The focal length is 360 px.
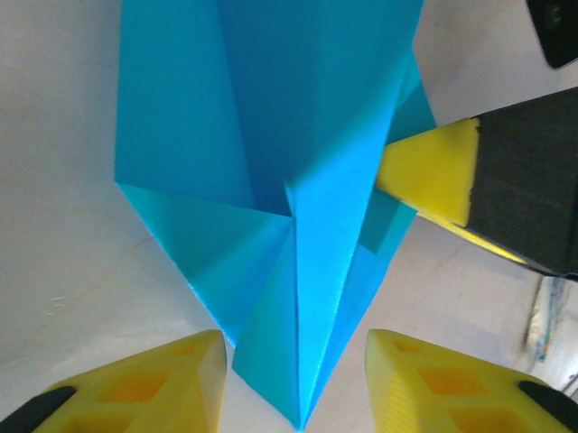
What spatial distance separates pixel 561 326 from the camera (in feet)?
1.31

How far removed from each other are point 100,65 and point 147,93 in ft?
0.05

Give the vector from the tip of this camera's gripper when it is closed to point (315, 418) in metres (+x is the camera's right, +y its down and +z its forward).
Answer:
(0.011, 0.060, 0.072)

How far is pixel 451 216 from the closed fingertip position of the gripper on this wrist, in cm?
6.3

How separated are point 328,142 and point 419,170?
0.04 metres

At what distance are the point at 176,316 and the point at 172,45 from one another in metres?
0.08

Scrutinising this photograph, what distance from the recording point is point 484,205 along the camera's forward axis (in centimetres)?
10.9

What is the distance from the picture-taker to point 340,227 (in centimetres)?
10.2

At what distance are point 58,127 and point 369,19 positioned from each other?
8.1 centimetres

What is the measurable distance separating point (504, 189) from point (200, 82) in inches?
3.75

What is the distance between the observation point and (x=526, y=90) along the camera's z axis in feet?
0.80

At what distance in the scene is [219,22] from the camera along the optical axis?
0.316 feet

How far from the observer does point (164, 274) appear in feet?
0.36

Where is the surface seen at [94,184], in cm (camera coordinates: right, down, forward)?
(-5.2, -0.8, 9.4)

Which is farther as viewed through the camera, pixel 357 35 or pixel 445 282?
pixel 445 282

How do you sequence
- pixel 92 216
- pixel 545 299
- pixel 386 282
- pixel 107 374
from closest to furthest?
pixel 107 374
pixel 92 216
pixel 386 282
pixel 545 299

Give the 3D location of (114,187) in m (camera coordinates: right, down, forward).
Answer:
(-0.048, -0.008, 0.098)

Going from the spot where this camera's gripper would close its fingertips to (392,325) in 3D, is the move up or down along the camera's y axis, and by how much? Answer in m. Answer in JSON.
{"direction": "down", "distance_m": 0.025}

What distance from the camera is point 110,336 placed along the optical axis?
0.10 meters

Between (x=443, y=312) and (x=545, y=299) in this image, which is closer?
(x=443, y=312)

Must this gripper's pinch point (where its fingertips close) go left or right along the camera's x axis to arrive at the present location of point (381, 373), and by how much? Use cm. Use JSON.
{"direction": "right", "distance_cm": 1.9}

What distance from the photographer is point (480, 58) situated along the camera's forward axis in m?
0.20

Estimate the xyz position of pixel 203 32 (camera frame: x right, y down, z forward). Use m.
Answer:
(-0.023, -0.049, 0.094)

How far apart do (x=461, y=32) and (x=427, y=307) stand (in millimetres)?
154

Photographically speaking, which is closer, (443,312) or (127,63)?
(127,63)

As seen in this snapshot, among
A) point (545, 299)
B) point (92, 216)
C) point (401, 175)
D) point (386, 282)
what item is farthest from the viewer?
point (545, 299)

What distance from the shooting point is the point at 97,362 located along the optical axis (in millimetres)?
103
